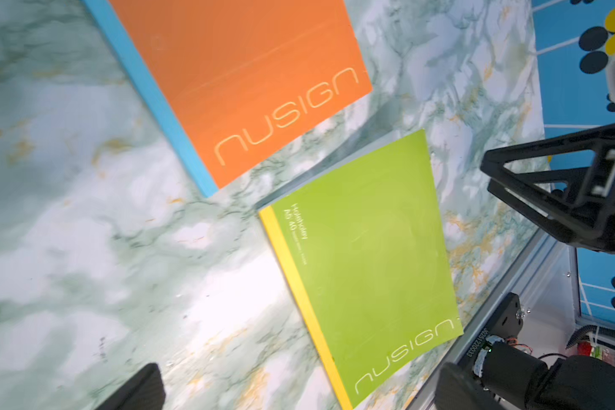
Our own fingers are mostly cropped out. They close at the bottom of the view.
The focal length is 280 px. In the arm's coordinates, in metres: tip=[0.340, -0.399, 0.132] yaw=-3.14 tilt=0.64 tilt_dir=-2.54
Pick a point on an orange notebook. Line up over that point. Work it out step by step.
Orange notebook: pixel (248, 67)
Going straight down, the gripper lands at: (205, 280)
Gap right in the image ≈ 0.031 m
Gap up in the image ≈ 0.130 m
Image right, in the arm's axes = (cos(yaw), sin(yaw)) = (cos(-3.14), sin(-3.14)) = (-1.000, -0.002)
Image up, in the arm's axes = (-sin(yaw), cos(yaw)) = (0.002, -1.000)
Move = gap right × image right + gap up × image up = 0.031 × (-1.000, -0.002) + 0.130 × (0.002, -1.000) = (-0.031, -0.130) m
Goal = tip + move = (0.340, -0.399) + (-0.031, -0.130) = (0.309, -0.529) m
Length of the move = √((-0.031)² + (-0.130)²) = 0.134 m
Already lined up (within 0.02 m)? 0.134 ≥ 0.02, so no
